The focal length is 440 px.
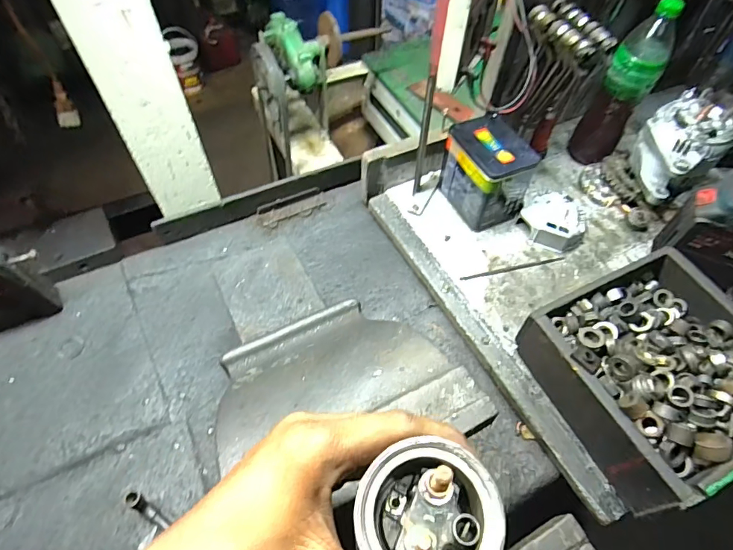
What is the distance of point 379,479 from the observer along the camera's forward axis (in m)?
0.194

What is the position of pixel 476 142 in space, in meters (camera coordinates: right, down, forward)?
(0.166, -0.199, 0.660)

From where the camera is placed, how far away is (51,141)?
4.619 ft

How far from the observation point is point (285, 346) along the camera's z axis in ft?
1.419

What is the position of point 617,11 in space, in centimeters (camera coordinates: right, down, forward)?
(39.7, -41.4, 68.8)

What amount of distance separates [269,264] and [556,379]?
385 mm

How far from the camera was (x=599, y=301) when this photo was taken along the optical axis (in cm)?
56.4

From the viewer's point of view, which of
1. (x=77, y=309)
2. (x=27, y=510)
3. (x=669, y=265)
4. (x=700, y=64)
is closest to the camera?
(x=27, y=510)

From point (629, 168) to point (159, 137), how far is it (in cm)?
80.8

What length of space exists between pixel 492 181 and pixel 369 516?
21.60 inches

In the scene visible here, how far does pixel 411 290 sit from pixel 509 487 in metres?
0.313

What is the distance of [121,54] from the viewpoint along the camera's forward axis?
61.7 centimetres

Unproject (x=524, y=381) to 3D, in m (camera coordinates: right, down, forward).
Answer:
(0.218, 0.147, 0.587)

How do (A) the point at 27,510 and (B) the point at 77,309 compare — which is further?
(B) the point at 77,309

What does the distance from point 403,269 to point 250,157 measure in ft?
7.044

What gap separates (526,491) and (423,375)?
312 mm

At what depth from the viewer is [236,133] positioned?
2571 millimetres

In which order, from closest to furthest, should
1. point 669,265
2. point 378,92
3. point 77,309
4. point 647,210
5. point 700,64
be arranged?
point 669,265 → point 77,309 → point 647,210 → point 700,64 → point 378,92

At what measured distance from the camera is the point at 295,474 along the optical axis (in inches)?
7.41

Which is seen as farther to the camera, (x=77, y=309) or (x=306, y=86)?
(x=306, y=86)

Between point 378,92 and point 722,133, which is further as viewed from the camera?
point 378,92

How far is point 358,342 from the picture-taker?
0.379 m

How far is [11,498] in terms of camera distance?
0.522 metres
